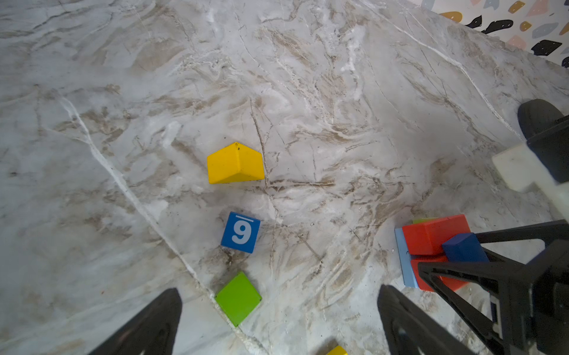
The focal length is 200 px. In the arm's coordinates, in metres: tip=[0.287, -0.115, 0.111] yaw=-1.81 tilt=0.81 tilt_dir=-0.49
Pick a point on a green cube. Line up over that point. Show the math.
Green cube: pixel (238, 298)
Where the gripper would land: (251, 279)
Gap right in the image ≈ -0.012 m
Gap up in the image ≈ -0.013 m
Image right, in the arm's axes = (cos(yaw), sin(yaw)) = (cos(-1.81), sin(-1.81)) = (-0.237, -0.972)
Image up, in the arm's axes = (-sin(yaw), cos(yaw)) = (0.972, -0.237)
Move = gap right · image right + gap up · image up = -0.012 · (-0.237, -0.972) + (-0.013) · (0.972, -0.237) = (-0.010, 0.015) m
Goal = tip + move = (0.287, -0.115) + (-0.010, 0.015) = (0.277, -0.100) m
Length of the move = √((-0.010)² + 0.015²) = 0.018 m
Lined up before the move (within 0.02 m)? 0.018 < 0.02, so yes
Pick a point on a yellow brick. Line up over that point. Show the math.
Yellow brick: pixel (236, 163)
Where the gripper would land: (251, 279)
Gap right in the image ≈ -0.022 m
Gap up in the image ≈ 0.097 m
Image right, in the arm's axes = (cos(yaw), sin(yaw)) = (cos(-1.81), sin(-1.81)) = (-0.237, -0.972)
Image up, in the arm's axes = (-sin(yaw), cos(yaw)) = (0.972, -0.237)
Move = gap right · image right + gap up · image up = -0.022 · (-0.237, -0.972) + 0.097 · (0.972, -0.237) = (0.099, -0.002) m
Goal = tip + move = (0.287, -0.115) + (0.099, -0.002) = (0.386, -0.117) m
Length of the move = √(0.099² + (-0.002)²) = 0.099 m
Lined up before the move (within 0.02 m)? 0.099 ≥ 0.02, so no
